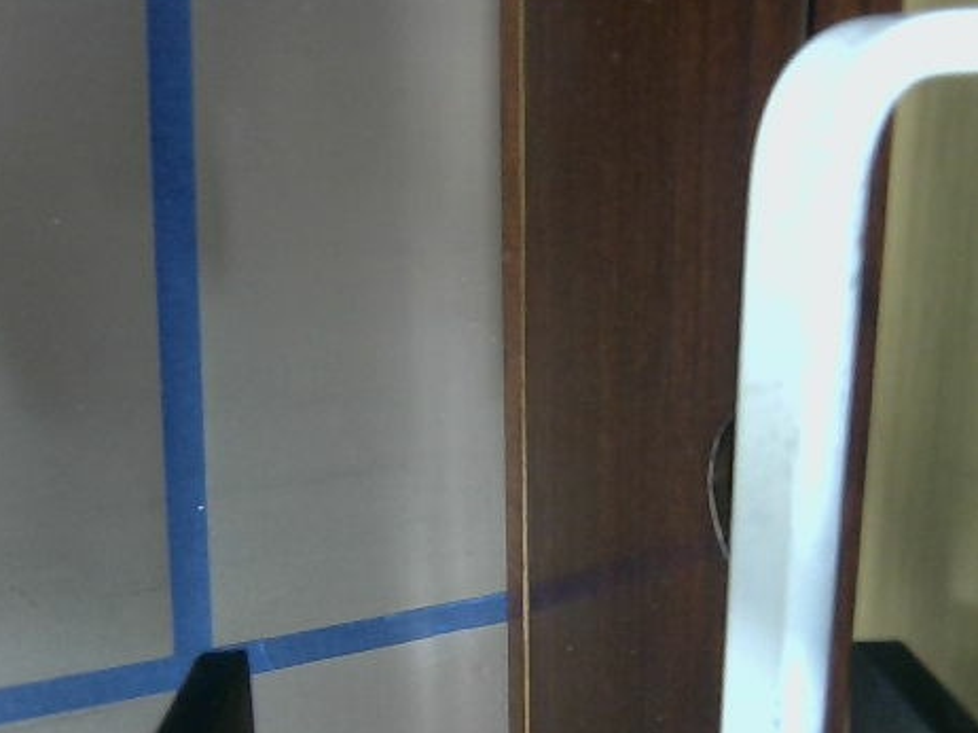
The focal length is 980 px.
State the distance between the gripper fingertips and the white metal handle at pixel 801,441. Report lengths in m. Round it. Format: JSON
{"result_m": 0.06}

